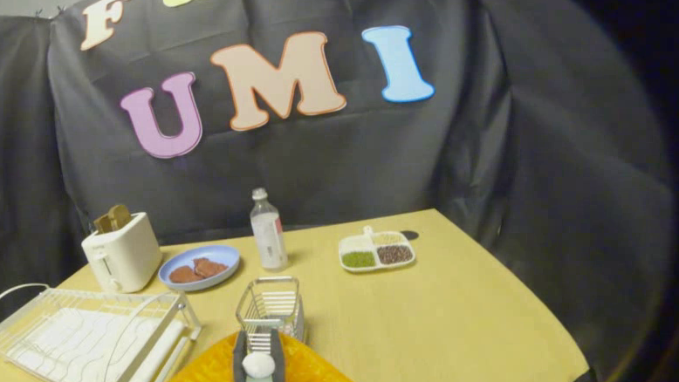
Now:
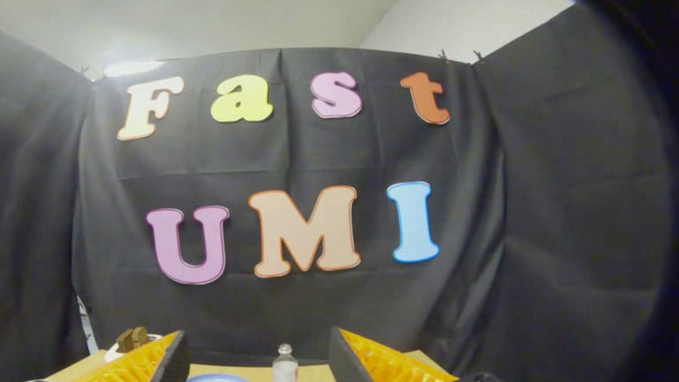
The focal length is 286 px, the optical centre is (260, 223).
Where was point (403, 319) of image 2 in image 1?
[409, 168]
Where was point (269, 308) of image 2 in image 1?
[257, 167]
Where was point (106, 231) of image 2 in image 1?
[86, 131]
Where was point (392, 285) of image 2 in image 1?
[388, 127]
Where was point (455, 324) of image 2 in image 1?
[471, 180]
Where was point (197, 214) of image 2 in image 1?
[165, 85]
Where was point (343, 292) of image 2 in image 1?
[334, 139]
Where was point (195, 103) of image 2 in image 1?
[148, 0]
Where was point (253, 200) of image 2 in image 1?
[215, 57]
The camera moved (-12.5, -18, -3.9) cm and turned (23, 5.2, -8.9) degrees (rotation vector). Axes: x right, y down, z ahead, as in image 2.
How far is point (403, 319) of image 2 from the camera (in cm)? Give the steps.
Same point in image 1: (409, 168)
Lens distortion: too large to triangulate
Estimated depth ≈ 86.9 cm
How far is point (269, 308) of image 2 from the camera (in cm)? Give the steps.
Same point in image 1: (257, 167)
Lens distortion: too large to triangulate
Estimated depth ≈ 94.8 cm
